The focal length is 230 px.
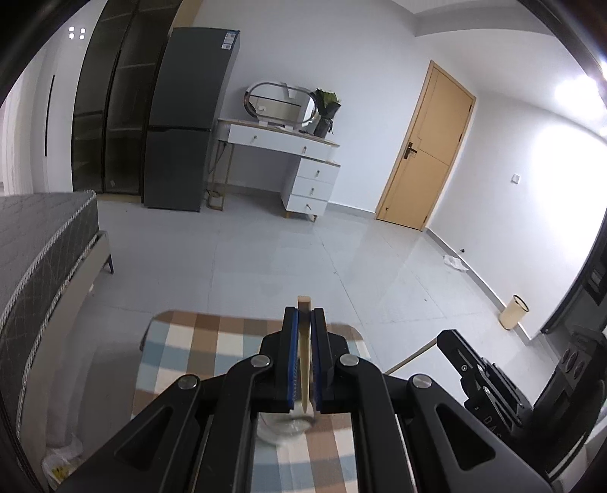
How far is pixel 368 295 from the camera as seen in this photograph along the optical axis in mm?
1437

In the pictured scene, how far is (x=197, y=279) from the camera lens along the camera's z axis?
111.7cm

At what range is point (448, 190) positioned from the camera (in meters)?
2.638

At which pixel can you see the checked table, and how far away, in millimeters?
[197, 341], 486 millimeters

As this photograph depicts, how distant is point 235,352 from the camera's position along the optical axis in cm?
49.7

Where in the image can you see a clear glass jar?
(284, 426)

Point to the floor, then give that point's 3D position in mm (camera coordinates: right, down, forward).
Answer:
[303, 250], at (8, -58, 1655)

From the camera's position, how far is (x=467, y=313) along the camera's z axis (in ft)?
5.163

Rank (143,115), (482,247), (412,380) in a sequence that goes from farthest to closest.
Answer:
(482,247)
(143,115)
(412,380)

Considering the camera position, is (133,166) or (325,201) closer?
(133,166)

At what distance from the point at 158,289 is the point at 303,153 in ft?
4.391

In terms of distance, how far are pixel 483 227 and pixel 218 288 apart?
109.88 inches

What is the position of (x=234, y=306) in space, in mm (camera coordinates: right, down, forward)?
(-318, 225, 1053)

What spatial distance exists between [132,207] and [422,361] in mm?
2232

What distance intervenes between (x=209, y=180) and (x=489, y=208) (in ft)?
9.961

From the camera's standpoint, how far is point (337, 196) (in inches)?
96.67

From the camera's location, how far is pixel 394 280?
1668mm

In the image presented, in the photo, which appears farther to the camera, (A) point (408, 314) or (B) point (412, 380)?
(A) point (408, 314)

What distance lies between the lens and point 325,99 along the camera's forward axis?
1.633 metres

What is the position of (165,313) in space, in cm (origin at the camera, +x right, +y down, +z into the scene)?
(-34.9, 14.0, 51.2)
